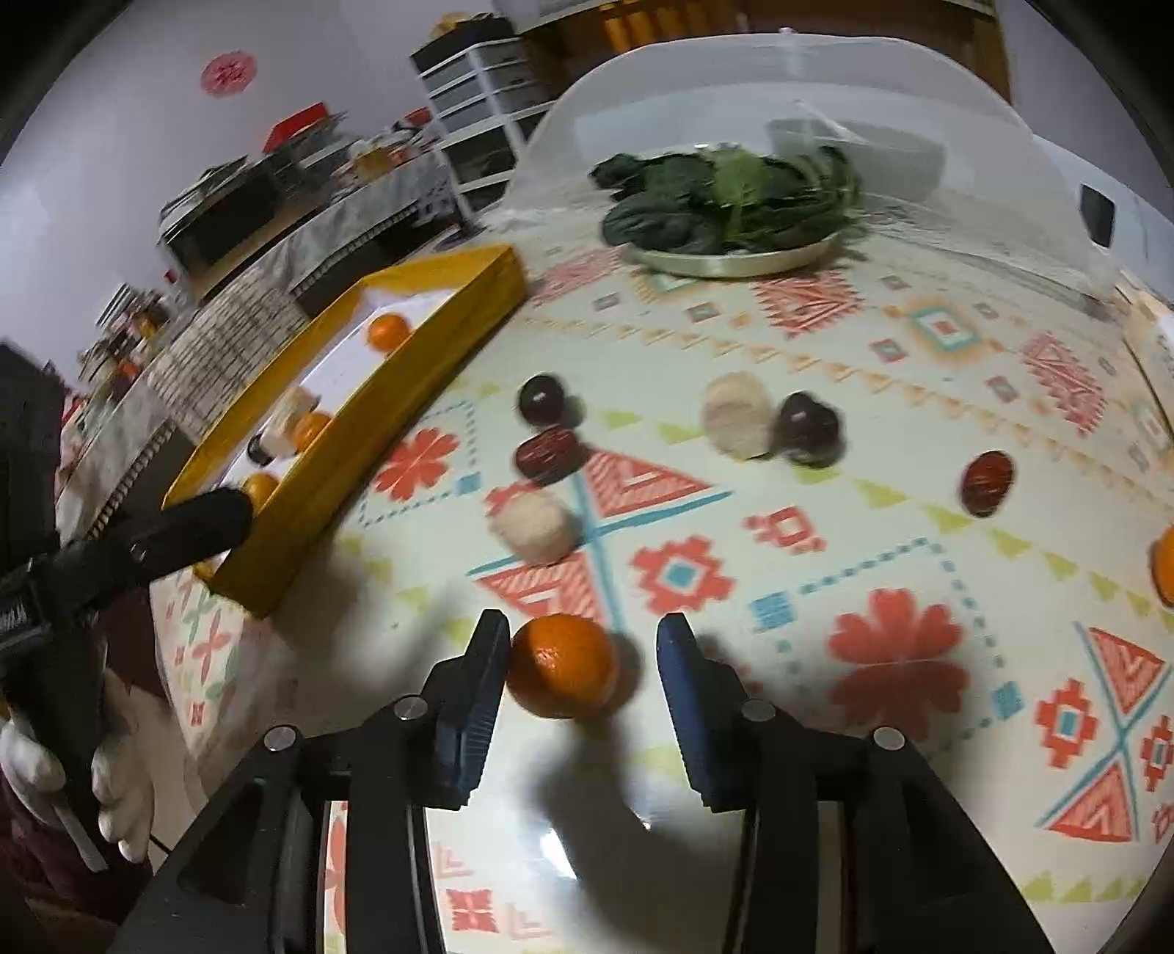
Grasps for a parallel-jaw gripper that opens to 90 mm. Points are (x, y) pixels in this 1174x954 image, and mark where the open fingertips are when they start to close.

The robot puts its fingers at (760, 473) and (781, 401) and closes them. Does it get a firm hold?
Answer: Yes

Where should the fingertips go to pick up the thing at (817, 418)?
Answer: [[781, 394], [809, 498]]

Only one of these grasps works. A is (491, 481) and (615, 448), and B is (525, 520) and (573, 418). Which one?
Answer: A

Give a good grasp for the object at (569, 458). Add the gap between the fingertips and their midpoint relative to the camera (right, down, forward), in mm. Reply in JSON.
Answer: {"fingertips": [[506, 488], [592, 434]], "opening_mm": 47, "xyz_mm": [-14, -21, 205]}

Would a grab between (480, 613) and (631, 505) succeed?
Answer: No

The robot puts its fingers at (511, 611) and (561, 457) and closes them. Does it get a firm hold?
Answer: No

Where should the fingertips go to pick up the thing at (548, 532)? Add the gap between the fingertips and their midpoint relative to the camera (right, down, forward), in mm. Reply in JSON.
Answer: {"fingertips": [[490, 569], [591, 502]], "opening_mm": 49, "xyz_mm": [-16, 12, 180]}

